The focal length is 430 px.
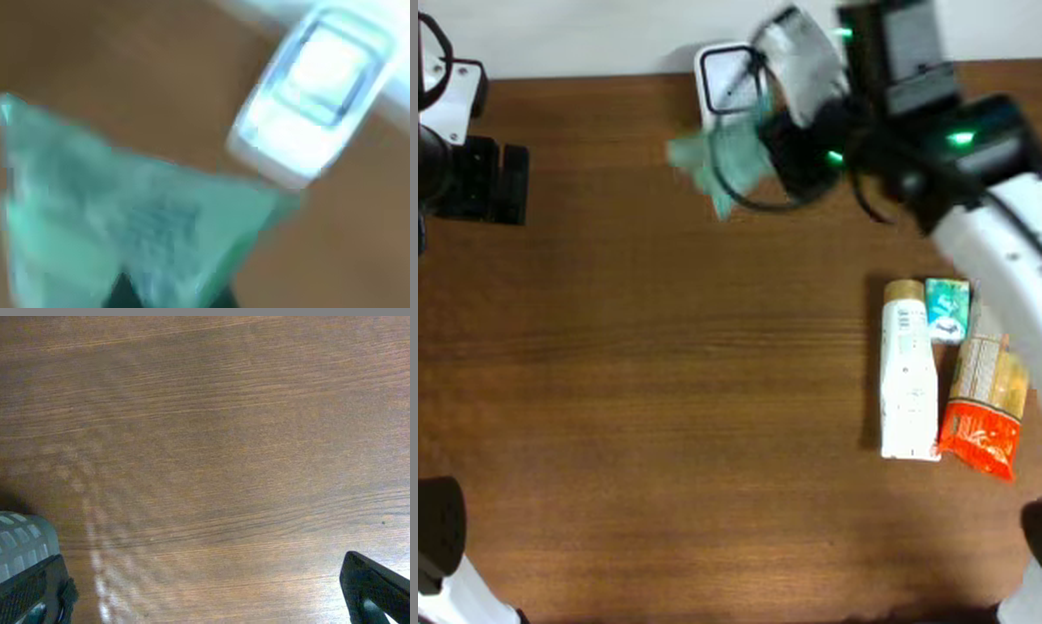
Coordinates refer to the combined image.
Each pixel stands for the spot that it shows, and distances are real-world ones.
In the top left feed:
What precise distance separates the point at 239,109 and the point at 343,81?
0.372 feet

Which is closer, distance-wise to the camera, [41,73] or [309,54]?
[309,54]

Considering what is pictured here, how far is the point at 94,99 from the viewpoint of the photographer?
1.471 feet

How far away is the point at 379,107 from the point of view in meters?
0.475

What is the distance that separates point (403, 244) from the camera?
425mm

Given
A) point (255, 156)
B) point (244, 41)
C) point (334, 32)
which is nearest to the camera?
point (334, 32)

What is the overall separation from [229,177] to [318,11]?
0.180 metres

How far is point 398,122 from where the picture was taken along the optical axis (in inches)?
18.52

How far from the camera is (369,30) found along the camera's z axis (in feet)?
1.312

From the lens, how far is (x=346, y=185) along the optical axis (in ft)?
1.446

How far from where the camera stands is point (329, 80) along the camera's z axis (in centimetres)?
39.3

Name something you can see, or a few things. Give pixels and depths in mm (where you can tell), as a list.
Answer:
- green packet (107, 226)
- white scanner (316, 92): 393 mm

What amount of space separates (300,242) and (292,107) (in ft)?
0.422

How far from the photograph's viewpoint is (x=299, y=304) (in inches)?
15.63

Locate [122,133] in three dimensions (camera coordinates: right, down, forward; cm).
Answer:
(-8.6, -2.2, 43.8)

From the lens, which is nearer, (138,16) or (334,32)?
(334,32)

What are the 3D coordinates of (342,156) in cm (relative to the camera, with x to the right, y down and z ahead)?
(14.1, 0.2, 45.1)

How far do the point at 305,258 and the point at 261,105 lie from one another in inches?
5.87
